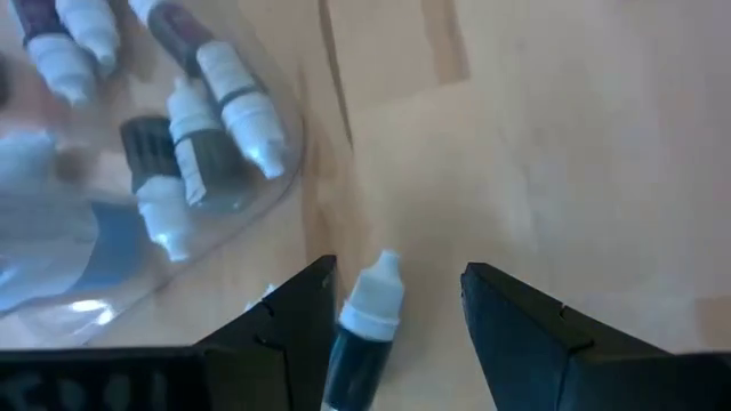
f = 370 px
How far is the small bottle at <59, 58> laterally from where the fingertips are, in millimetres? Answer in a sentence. The lateral offset of the small bottle at <59, 58> from the gripper fingertips is 131 mm to the left.
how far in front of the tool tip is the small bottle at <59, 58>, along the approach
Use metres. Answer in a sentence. Along the tool axis, the small bottle at <59, 58> sits beyond the tool tip by 0.058 m.
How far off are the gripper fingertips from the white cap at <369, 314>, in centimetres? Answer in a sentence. The gap between the jaw tips and the white cap at <369, 314> is about 1.7 cm.
